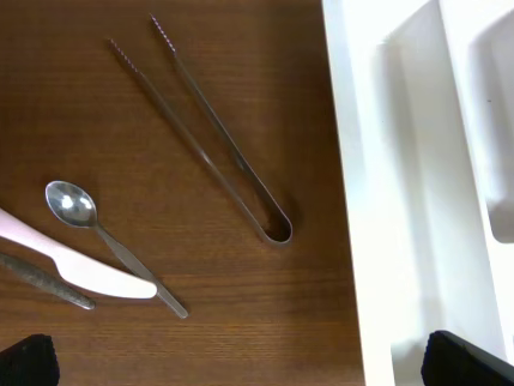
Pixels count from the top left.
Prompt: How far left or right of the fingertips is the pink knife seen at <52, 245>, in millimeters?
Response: About 143 millimetres to the left.

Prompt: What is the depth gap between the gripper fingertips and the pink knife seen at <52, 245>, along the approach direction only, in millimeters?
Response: Approx. 180 millimetres.

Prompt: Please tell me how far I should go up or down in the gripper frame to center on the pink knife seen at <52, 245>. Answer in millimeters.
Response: The gripper should go 74 millimetres down.

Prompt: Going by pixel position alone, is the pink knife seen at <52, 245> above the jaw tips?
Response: Yes.

